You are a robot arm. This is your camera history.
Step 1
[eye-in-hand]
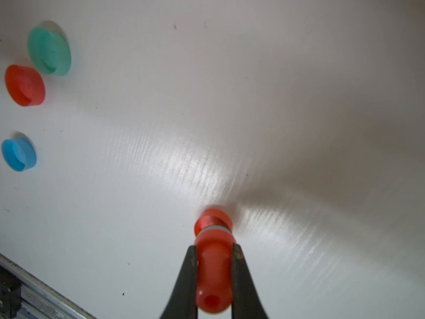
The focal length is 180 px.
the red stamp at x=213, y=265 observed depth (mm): 80
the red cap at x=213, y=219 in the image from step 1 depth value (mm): 116
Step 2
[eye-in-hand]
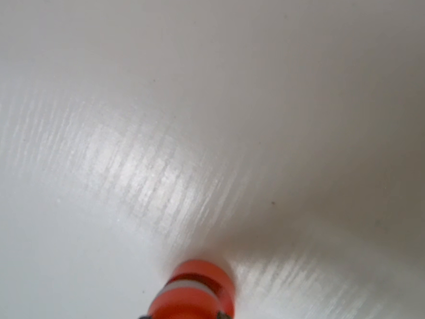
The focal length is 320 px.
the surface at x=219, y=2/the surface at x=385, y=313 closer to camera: surface at x=219, y=2
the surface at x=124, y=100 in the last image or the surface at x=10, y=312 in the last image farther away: surface at x=10, y=312 in the last image
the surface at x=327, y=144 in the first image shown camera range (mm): 94
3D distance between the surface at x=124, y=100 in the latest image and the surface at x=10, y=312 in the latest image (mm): 107
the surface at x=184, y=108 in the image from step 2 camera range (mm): 100
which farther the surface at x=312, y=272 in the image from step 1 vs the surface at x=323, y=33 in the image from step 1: surface at x=312, y=272 in the image from step 1
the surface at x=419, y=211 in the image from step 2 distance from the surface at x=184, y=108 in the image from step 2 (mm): 75
